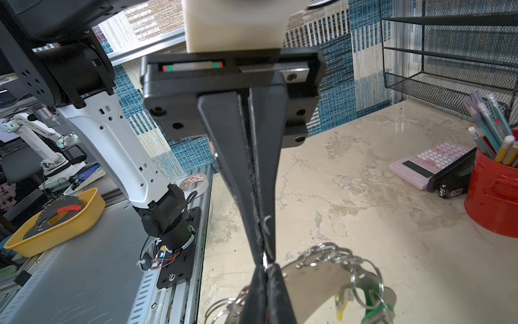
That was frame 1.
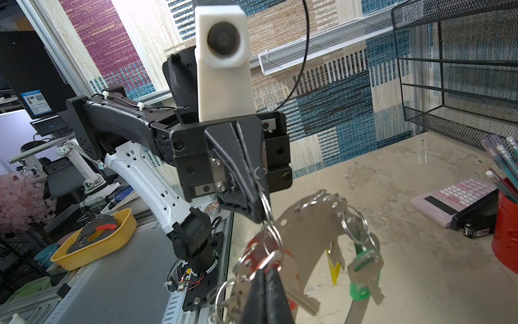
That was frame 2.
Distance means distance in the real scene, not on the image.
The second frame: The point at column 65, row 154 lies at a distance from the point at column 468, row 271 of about 157.9 centimeters.
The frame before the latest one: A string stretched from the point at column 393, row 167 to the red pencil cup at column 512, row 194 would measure 19.4 centimeters.
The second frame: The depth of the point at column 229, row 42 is 13.9 centimeters.
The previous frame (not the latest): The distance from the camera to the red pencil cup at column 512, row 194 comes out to 25.9 centimeters.
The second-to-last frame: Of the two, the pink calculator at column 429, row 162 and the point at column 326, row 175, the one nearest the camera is the pink calculator at column 429, row 162.
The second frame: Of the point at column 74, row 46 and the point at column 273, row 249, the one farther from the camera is the point at column 74, row 46.
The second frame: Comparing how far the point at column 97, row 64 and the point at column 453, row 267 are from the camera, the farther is the point at column 97, row 64.
